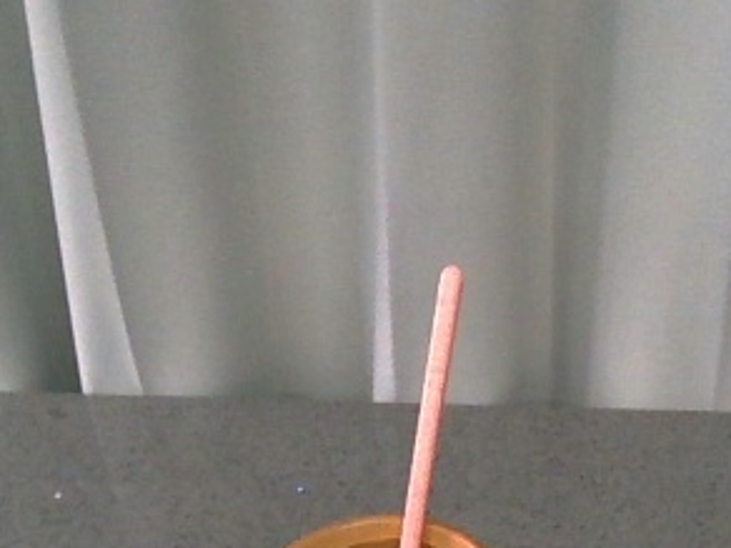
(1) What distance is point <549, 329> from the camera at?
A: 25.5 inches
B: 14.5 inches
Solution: A
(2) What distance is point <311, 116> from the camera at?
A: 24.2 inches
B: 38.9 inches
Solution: A
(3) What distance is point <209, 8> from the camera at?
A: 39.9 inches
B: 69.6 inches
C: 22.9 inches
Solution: C
